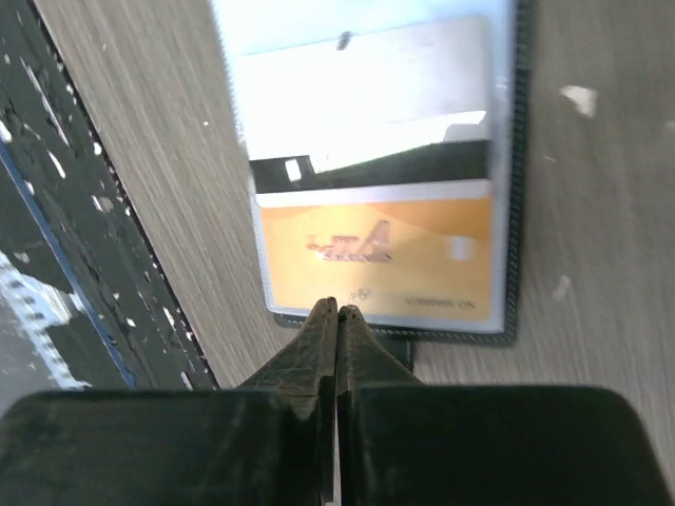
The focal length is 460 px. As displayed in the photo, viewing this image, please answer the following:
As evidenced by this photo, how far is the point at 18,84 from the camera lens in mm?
212

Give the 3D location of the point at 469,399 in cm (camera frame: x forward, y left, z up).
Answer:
(3.4, -1.0, -1.1)

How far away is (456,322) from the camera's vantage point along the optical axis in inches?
6.60

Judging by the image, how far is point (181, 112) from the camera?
18.8cm

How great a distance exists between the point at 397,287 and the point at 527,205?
54 millimetres

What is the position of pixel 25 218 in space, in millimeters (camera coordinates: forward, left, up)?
(243, 165, 18)

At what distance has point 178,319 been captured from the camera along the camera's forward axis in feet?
0.781

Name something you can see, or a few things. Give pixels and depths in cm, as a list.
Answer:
- orange card (374, 254): 16.8 cm

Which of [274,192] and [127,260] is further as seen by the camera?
[127,260]

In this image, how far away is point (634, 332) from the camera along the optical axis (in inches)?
6.25

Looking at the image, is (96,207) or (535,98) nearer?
(535,98)

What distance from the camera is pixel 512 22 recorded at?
129mm

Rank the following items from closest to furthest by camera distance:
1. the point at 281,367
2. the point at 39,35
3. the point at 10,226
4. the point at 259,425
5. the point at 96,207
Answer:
the point at 259,425
the point at 281,367
the point at 39,35
the point at 96,207
the point at 10,226

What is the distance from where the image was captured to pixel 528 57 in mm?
137

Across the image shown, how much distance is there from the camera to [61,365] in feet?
0.939

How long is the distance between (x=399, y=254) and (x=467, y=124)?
5.0 cm

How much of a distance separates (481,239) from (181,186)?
130 mm

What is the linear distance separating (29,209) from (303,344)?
207 mm
